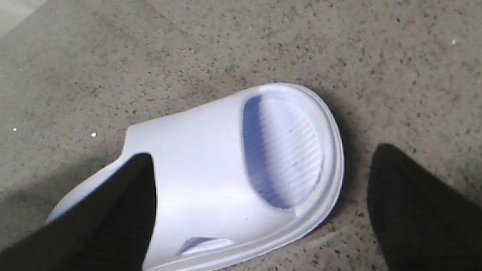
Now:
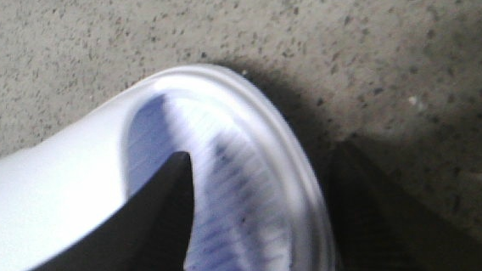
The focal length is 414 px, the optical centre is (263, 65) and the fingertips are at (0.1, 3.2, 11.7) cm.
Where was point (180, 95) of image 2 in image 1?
[272, 97]
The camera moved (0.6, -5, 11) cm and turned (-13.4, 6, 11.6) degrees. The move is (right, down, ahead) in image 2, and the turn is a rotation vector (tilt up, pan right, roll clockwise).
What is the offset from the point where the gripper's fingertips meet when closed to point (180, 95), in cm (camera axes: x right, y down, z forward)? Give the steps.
Match in image 1: (272, 97)
Lens distortion: small
Corrected for the turn = (272, 97) rotated by (13.4, -6, -11.6) degrees = (225, 2)
Disparity in y = 2 - 95 = -93 px
Pixels from centre = 2 - 65 = -63 px
Depth = (focal length × move down - pixels from centre × move ahead) / disparity = (414 × (-5) - (-63) × 11) / (-93) = (-2070 - (-693)) / (-93) = -1377 / (-93) = 14.8 cm
Right of the camera = (x - centre x) × depth / focal length = (180 - 263) × 14.8 / 414 = -3.0 cm
Down from the camera = (y - centre y) × depth / focal length = (95 - 65) × 14.8 / 414 = 1.1 cm
From the fingertips = (right, down, depth) - fingertips = (-3.0, 1.1, 14.8) - (0.1, 3.2, 11.7) = (-3.1, -2.1, 3.1) cm
Between the fingers? no
